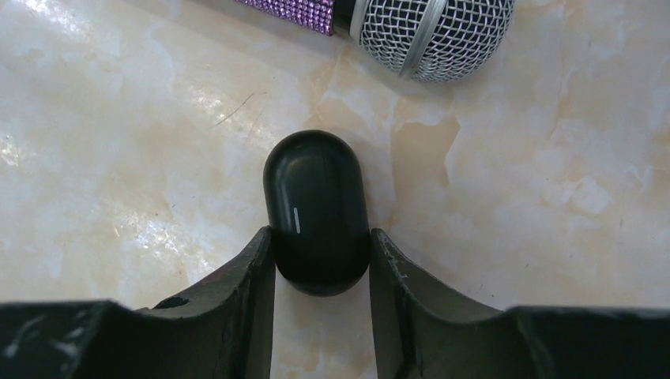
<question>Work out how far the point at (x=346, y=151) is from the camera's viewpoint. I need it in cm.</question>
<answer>approximately 13.3 cm</answer>
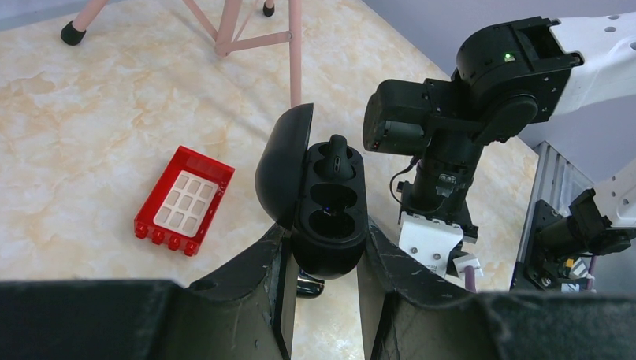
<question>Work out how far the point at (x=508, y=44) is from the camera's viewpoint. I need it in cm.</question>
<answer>approximately 26.1 cm</answer>
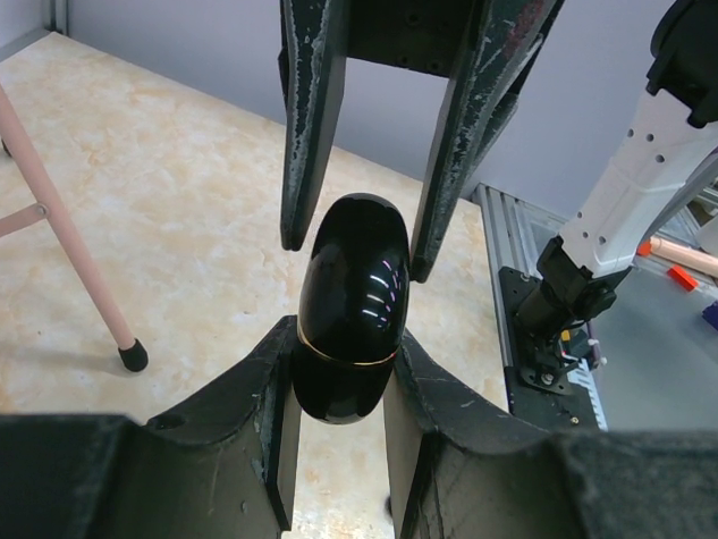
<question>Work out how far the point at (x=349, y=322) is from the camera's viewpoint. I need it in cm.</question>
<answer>approximately 10.1 cm</answer>
